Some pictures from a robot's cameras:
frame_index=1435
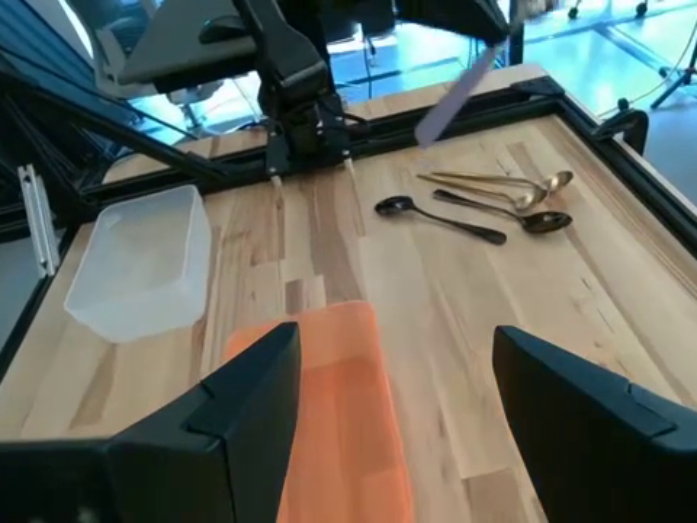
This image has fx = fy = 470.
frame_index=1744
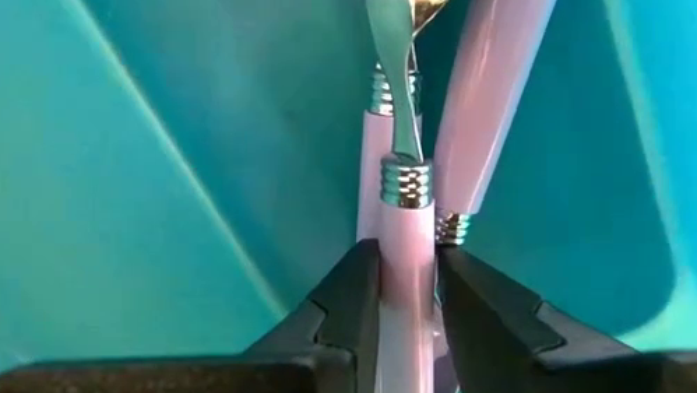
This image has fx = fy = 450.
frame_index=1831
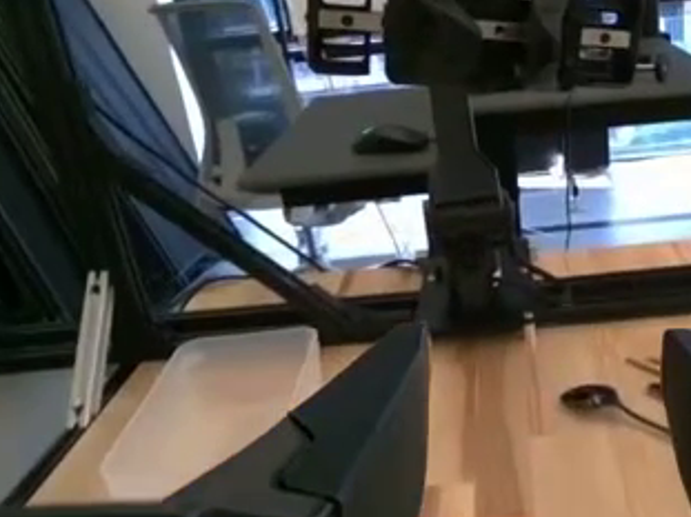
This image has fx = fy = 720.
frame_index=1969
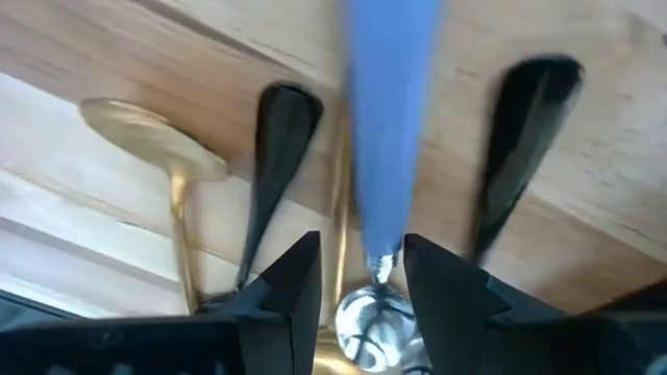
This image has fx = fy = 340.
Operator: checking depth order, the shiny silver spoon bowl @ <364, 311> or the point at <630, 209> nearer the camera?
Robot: The point at <630, 209>
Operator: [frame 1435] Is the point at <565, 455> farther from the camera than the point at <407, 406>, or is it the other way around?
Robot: The point at <407, 406>
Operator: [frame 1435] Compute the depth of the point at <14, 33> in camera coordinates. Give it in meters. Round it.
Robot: 2.51 m
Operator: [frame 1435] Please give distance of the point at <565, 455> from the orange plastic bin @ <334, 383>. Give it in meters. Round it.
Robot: 0.36 m
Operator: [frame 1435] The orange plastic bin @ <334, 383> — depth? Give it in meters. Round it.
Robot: 0.42 m
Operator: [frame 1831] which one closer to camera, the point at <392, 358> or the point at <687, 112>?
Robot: The point at <392, 358>
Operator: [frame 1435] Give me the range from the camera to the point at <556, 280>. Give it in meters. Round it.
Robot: 0.46 m
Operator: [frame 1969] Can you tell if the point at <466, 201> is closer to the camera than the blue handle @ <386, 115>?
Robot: No
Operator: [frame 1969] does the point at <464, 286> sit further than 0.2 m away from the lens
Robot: No
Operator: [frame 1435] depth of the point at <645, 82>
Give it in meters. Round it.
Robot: 2.25 m
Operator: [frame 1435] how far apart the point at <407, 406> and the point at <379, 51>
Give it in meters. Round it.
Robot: 3.08 m
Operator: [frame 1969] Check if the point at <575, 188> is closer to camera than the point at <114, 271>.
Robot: Yes
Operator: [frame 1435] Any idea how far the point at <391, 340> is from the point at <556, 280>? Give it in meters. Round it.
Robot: 0.17 m
